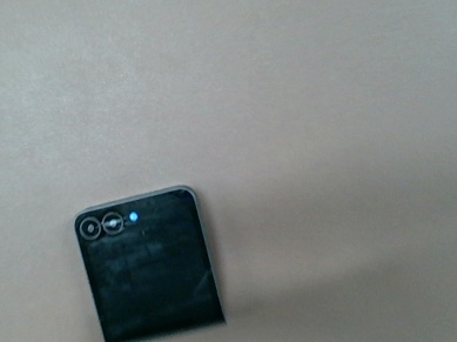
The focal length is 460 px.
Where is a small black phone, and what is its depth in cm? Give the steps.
Pixel: (148, 266)
Endpoints: (132, 198), (164, 335)
Apparent span = sqrt((164 - 132)**2 + (335 - 198)**2) = 141 px
Actual span ~ 8.5 cm
Depth = focal length * actual span / apparent span = 460 * 8.5 / 141 = 27.7 cm
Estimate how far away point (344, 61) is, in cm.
25.7
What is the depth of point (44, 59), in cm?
26.6
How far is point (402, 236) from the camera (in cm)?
26.5
